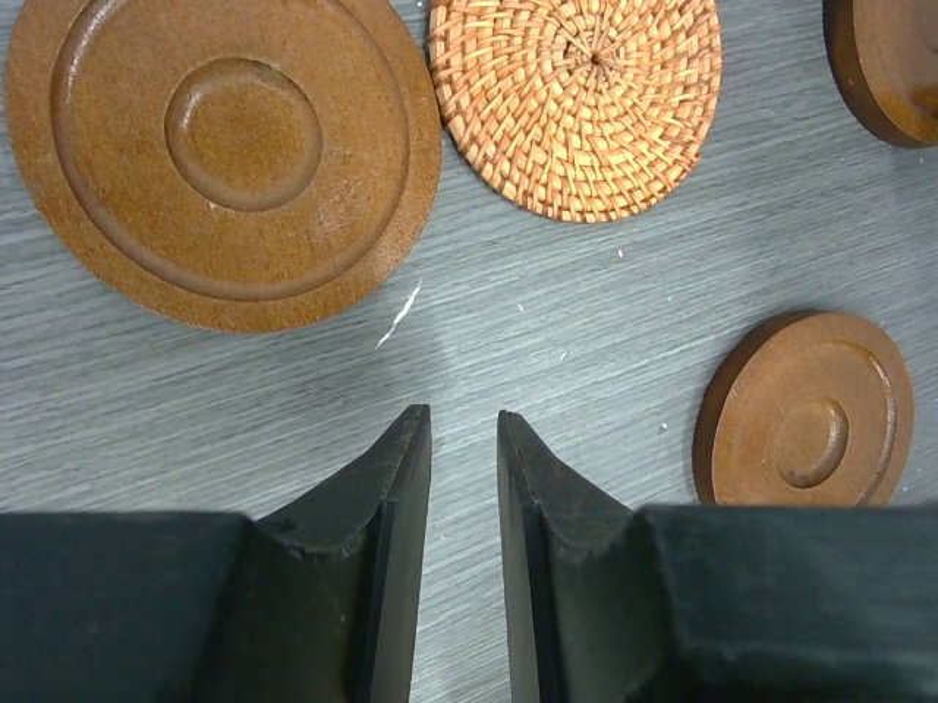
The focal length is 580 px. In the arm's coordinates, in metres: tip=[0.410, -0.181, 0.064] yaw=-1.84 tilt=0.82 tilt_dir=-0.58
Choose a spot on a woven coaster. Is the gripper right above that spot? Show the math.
Woven coaster: pixel (579, 95)
Going straight down, the gripper lands at: (420, 390)
Gap right in the picture ~ 0.050 m
Gap up in the picture ~ 0.097 m
Picture right, in the arm's axes = (cos(yaw), sin(yaw)) = (cos(-1.84), sin(-1.84)) = (-0.266, -0.964)
Picture up, in the arm's axes = (-sin(yaw), cos(yaw)) = (0.964, -0.266)
Move = gap right * picture right + gap up * picture up = 0.050 * (-0.266, -0.964) + 0.097 * (0.964, -0.266) = (0.080, -0.074) m
New position = tip + move = (0.410, -0.181) + (0.080, -0.074) = (0.490, -0.255) m
Distance to move = sqrt(0.080**2 + (-0.074)**2) = 0.109 m
Lined up (within 0.02 m)? 0.109 >= 0.02, so no
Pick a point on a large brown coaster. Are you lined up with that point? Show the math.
Large brown coaster: pixel (222, 147)
Going straight down, the gripper lands at: (420, 390)
Gap right in the picture ~ -0.058 m
Gap up in the picture ~ 0.072 m
Picture right, in the arm's axes = (cos(yaw), sin(yaw)) = (cos(-1.84), sin(-1.84)) = (-0.266, -0.964)
Picture up, in the arm's axes = (-sin(yaw), cos(yaw)) = (0.964, -0.266)
Move = gap right * picture right + gap up * picture up = -0.058 * (-0.266, -0.964) + 0.072 * (0.964, -0.266) = (0.085, 0.037) m
New position = tip + move = (0.410, -0.181) + (0.085, 0.037) = (0.495, -0.144) m
Distance to move = sqrt(0.085**2 + 0.037**2) = 0.093 m
Lined up (within 0.02 m)? 0.093 >= 0.02, so no
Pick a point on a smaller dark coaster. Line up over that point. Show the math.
Smaller dark coaster: pixel (805, 412)
Going straight down, the gripper lands at: (420, 390)
Gap right in the picture ~ 0.164 m
Gap up in the picture ~ -0.016 m
Picture right, in the arm's axes = (cos(yaw), sin(yaw)) = (cos(-1.84), sin(-1.84)) = (-0.266, -0.964)
Picture up, in the arm's axes = (-sin(yaw), cos(yaw)) = (0.964, -0.266)
Move = gap right * picture right + gap up * picture up = 0.164 * (-0.266, -0.964) + (-0.016) * (0.964, -0.266) = (-0.059, -0.154) m
New position = tip + move = (0.410, -0.181) + (-0.059, -0.154) = (0.351, -0.335) m
Distance to move = sqrt((-0.059)**2 + (-0.154)**2) = 0.165 m
Lined up before the move (within 0.02 m)? 0.165 >= 0.02, so no
